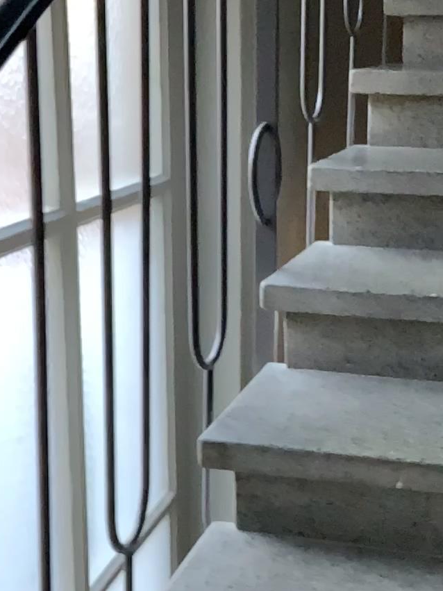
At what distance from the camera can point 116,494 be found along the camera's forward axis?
98.6 inches

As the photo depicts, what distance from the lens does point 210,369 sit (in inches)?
119

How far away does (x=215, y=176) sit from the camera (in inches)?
114

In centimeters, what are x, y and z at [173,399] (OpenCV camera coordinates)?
(-12, 28, 296)

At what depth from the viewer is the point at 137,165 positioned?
8.25 ft

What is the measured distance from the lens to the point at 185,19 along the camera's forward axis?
2748 millimetres

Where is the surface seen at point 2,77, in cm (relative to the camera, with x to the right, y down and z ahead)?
(-33, -33, 170)

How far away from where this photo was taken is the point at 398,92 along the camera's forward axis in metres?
2.47

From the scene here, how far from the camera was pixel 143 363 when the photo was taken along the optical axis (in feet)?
9.08

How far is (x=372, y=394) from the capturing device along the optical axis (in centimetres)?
182

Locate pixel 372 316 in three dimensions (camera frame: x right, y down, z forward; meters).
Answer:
(0.26, 0.04, 1.87)

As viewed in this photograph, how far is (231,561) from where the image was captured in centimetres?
164
